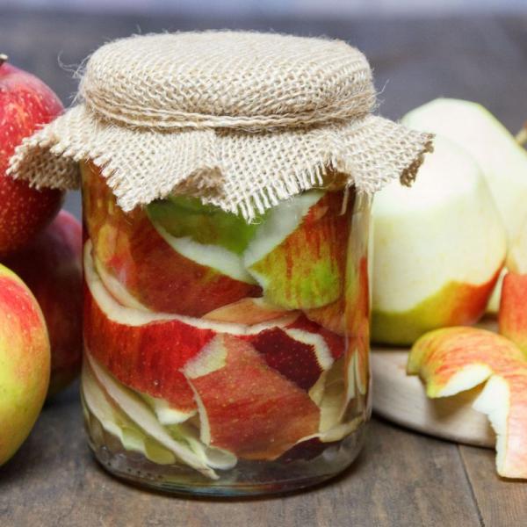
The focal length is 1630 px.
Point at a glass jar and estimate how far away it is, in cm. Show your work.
Pixel: (227, 340)
Edge pixels: (187, 198), (263, 493)
Apparent span = sqrt((263 - 187)^2 + (493 - 198)^2) = 305 px
True span ≈ 9.1 cm
Depth = focal length * true span / apparent span = 1630 * 9.1 / 305 = 48.6 cm
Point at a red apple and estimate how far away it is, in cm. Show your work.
Pixel: (56, 292)
Edge pixels: (51, 223), (65, 385)
Apparent span = sqrt((65 - 51)^2 + (385 - 223)^2) = 163 px
True span ≈ 5.6 cm
Depth = focal length * true span / apparent span = 1630 * 5.6 / 163 = 56.0 cm
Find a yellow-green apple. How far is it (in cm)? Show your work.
Pixel: (435, 249)
Edge pixels: (408, 343), (461, 148)
Apparent span = sqrt((461 - 408)^2 + (343 - 148)^2) = 202 px
True span ≈ 7.0 cm
Depth = focal length * true span / apparent span = 1630 * 7.0 / 202 = 56.5 cm
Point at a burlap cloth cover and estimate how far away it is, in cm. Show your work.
Pixel: (224, 123)
Edge pixels: (17, 151), (424, 133)
Apparent span = sqrt((424 - 17)^2 + (151 - 133)^2) = 407 px
True span ≈ 11.8 cm
Depth = focal length * true span / apparent span = 1630 * 11.8 / 407 = 47.3 cm
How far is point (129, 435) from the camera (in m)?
0.50
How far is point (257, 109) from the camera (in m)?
0.46
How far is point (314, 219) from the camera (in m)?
0.48
